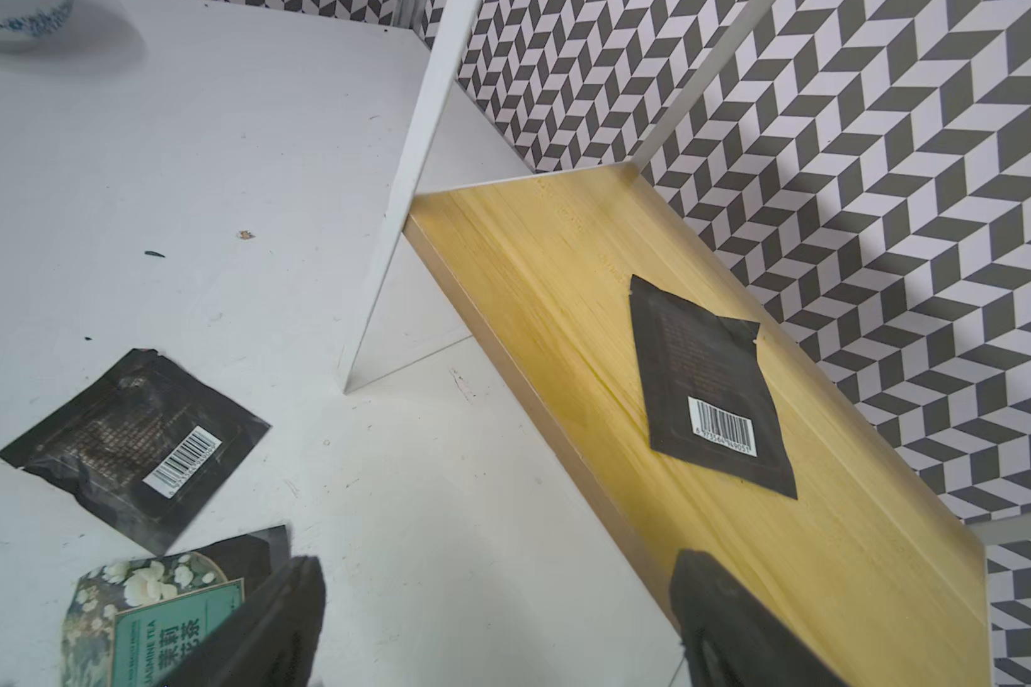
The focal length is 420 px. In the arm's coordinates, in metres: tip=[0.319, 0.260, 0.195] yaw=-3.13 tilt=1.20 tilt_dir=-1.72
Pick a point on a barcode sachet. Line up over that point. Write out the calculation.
Barcode sachet: pixel (188, 457)
Spot straight below the gripper: (336, 648)
Error right in the image ≈ -0.101 m
Error up in the image ≈ 0.078 m
Image right, in the arm's axes = (cos(yaw), sin(yaw)) = (cos(-3.13), sin(-3.13)) = (-1.000, -0.012)
Image up, in the arm's axes = (-sin(yaw), cos(yaw)) = (0.012, -1.000)
Move = error right * image right + error up * image up = -0.101 * (-1.000, -0.012) + 0.078 * (0.012, -1.000) = (0.102, -0.077) m
New position = tip + move = (0.319, 0.260) + (0.102, -0.077) = (0.421, 0.183) m
Length of the move = sqrt(0.102^2 + (-0.077)^2) = 0.128 m
Lined up already (within 0.02 m)? 0.128 >= 0.02, so no
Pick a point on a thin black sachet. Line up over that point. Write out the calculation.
Thin black sachet: pixel (146, 441)
Spot straight below the gripper: (336, 648)
Error right in the image ≈ -0.124 m
Error up in the image ≈ 0.082 m
Image right, in the arm's axes = (cos(yaw), sin(yaw)) = (cos(-3.13), sin(-3.13)) = (-1.000, -0.012)
Image up, in the arm's axes = (-sin(yaw), cos(yaw)) = (0.012, -1.000)
Move = error right * image right + error up * image up = -0.124 * (-1.000, -0.012) + 0.082 * (0.012, -1.000) = (0.125, -0.081) m
New position = tip + move = (0.319, 0.260) + (0.125, -0.081) = (0.444, 0.179) m
Length of the move = sqrt(0.125^2 + (-0.081)^2) = 0.149 m
Lined up already (within 0.02 m)? 0.149 >= 0.02, so no
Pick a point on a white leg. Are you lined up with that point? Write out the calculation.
White leg: pixel (465, 0)
Spot straight below the gripper: (336, 648)
Error right in the image ≈ -0.032 m, ignoring height (the point only appears right of the landing spot because of the viewpoint)
Error up in the image ≈ 0.124 m
Image right, in the arm's axes = (cos(yaw), sin(yaw)) = (cos(-3.13), sin(-3.13)) = (-1.000, -0.012)
Image up, in the arm's axes = (-sin(yaw), cos(yaw)) = (0.012, -1.000)
Move = error right * image right + error up * image up = -0.032 * (-1.000, -0.012) + 0.124 * (0.012, -1.000) = (0.033, -0.124) m
New position = tip + move = (0.319, 0.260) + (0.033, -0.124) = (0.352, 0.136) m
Length of the move = sqrt(0.033^2 + (-0.124)^2) = 0.128 m
Lined up (within 0.02 m)? 0.128 >= 0.02, so no
